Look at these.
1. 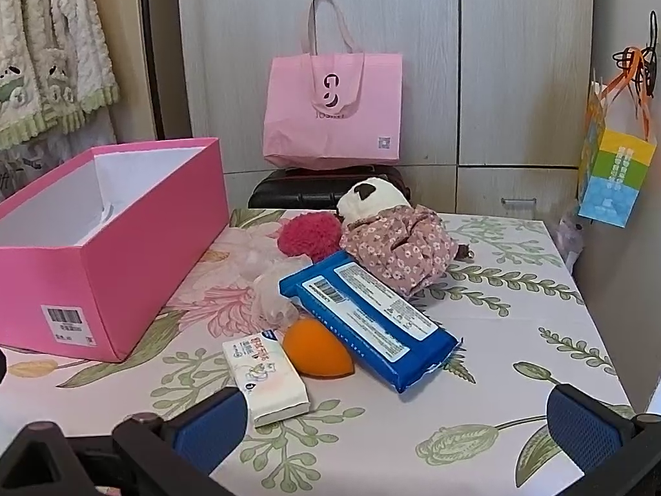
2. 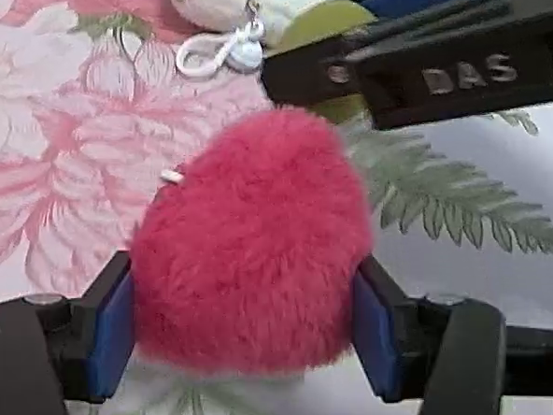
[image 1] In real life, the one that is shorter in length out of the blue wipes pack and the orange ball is the orange ball.
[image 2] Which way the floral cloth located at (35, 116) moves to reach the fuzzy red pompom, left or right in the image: right.
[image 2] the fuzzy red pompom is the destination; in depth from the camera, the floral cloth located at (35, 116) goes closer
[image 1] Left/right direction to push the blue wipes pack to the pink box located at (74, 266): left.
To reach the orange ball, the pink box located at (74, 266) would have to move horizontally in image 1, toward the right.
